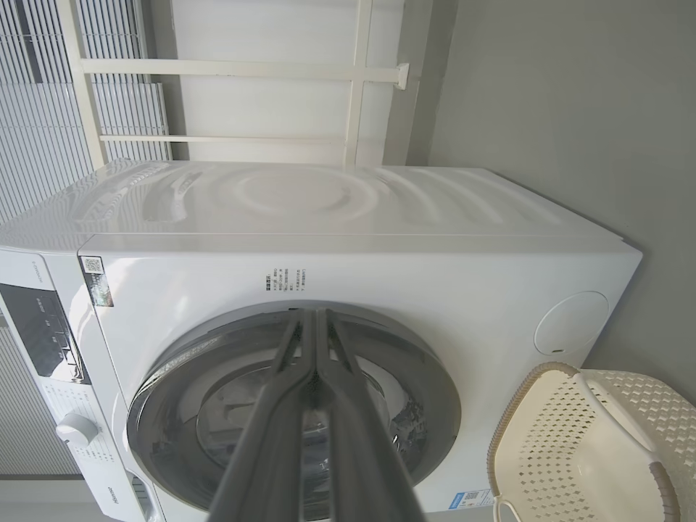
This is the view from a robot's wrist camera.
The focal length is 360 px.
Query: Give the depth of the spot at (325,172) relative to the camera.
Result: The depth is 74.9 cm.
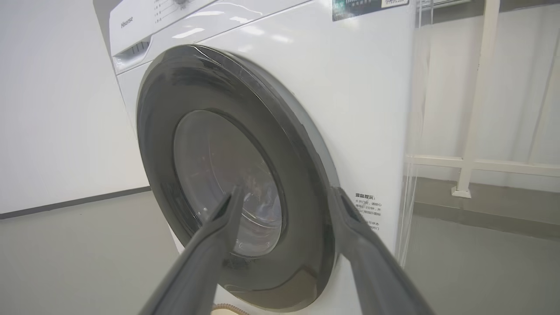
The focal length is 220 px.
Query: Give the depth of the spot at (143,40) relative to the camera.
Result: The depth is 38.7 cm.
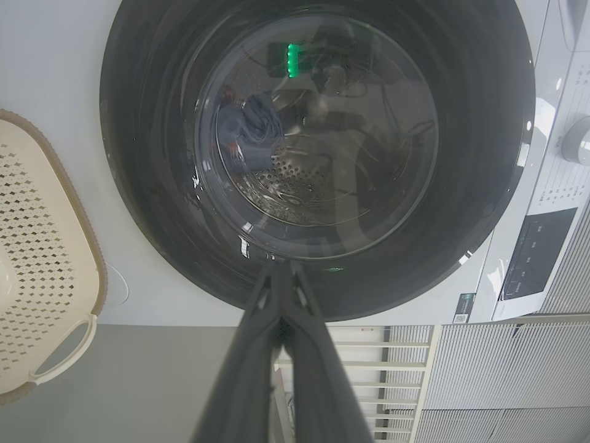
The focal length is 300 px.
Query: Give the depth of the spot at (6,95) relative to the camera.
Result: The depth is 36.6 cm.
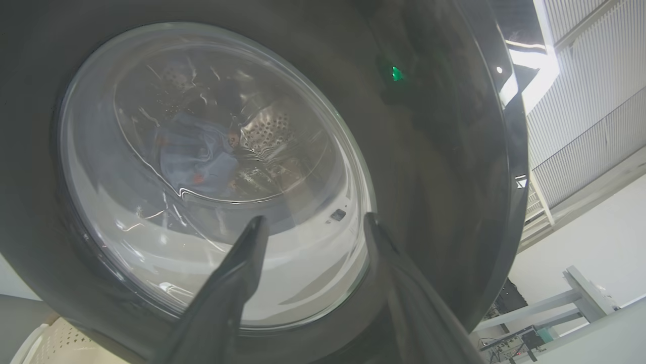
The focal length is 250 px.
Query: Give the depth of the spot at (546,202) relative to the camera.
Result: The depth is 86.0 cm.
